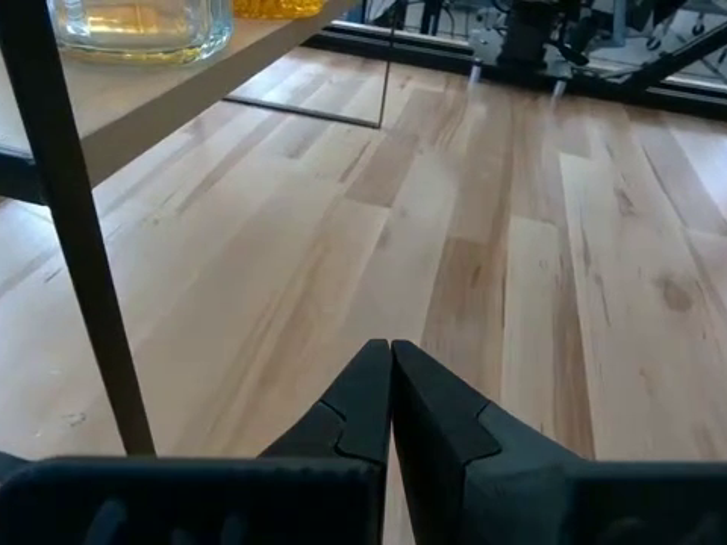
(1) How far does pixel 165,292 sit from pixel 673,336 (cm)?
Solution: around 29.5 centimeters
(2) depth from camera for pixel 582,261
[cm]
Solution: around 34.3 centimeters
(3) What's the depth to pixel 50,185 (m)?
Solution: around 0.088 meters
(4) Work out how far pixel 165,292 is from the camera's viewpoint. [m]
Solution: around 0.273 meters
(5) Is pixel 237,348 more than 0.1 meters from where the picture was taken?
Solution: yes
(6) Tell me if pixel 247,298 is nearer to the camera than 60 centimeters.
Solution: yes
